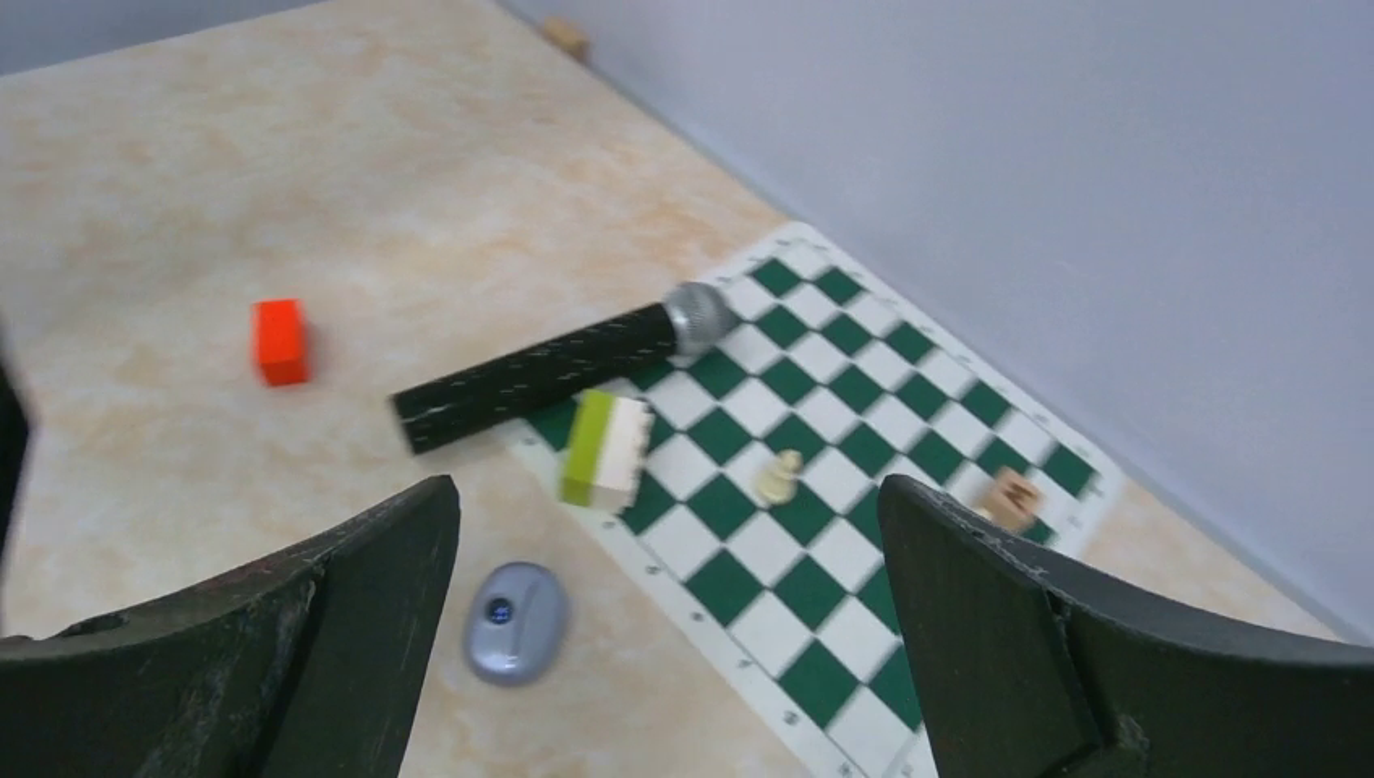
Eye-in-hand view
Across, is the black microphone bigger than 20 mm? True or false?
True.
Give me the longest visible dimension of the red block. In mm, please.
56 mm.
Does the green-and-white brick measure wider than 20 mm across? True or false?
True.
